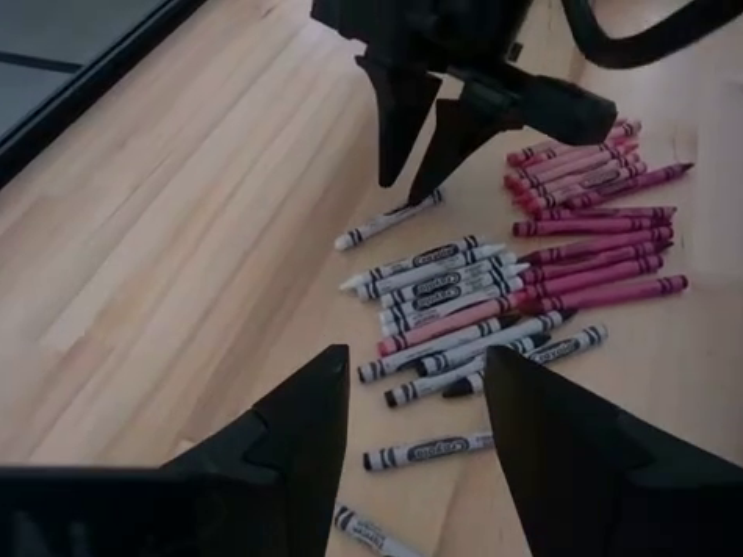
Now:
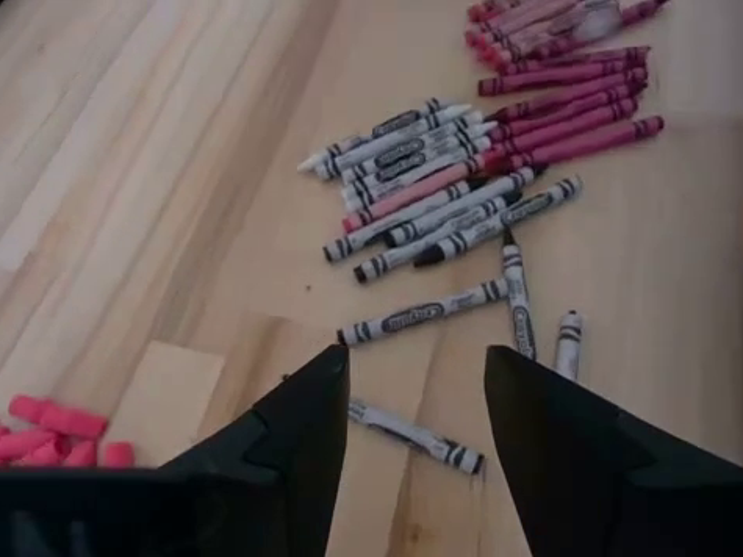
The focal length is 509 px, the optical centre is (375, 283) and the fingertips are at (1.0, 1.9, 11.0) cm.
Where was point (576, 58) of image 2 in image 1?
[606, 212]
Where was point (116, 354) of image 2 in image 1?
[149, 445]
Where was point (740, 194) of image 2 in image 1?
out of view
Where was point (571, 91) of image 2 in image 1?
[601, 242]
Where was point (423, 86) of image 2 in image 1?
[463, 222]
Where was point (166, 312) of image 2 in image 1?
[198, 413]
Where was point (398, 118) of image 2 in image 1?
[437, 250]
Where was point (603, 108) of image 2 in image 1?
[630, 262]
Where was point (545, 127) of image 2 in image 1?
[574, 274]
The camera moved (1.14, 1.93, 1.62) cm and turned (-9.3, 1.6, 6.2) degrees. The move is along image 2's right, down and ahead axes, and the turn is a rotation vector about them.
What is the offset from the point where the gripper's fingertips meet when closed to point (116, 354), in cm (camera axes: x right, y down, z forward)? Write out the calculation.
Match in image 1: (149, 445)
Lens distortion: small
With the camera's turn undone = (149, 445) rotated by (9.3, -1.6, -6.2) degrees = (155, 382)
Disparity in x = 155 - 116 = 39 px
Pixels from centre = 155 - 375 = -220 px
Depth = (focal length * move right - pixels from centre * move ahead) / disparity = (509 * 1.14 - (-220) * 1.62) / 39 = (580.26 - (-356.4)) / 39 = 936.66 / 39 = 24.0 cm
Right of the camera = (x - centre x) * depth / focal length = (116 - 375) * 24.0 / 509 = -12.2 cm
Down from the camera = (y - centre y) * depth / focal length = (354 - 283) * 24.0 / 509 = 3.3 cm
From the fingertips = (right, down, depth) - fingertips = (-12.2, 3.3, 24.0) - (1.0, 1.9, 11.0) = (-13.2, 1.4, 13.0) cm
Between the fingers? no
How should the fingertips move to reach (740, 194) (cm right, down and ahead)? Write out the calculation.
Match in image 1: out of view, so can't triangulate
Depth: about 23.9 cm
Right of the camera: about 17.4 cm
Down from the camera: about -4.2 cm
From the fingertips = (right, down, depth) - fingertips = (17.4, -4.2, 23.9) - (1.0, 1.9, 11.0) = (16.4, -6.1, 12.9) cm
Between the fingers? no
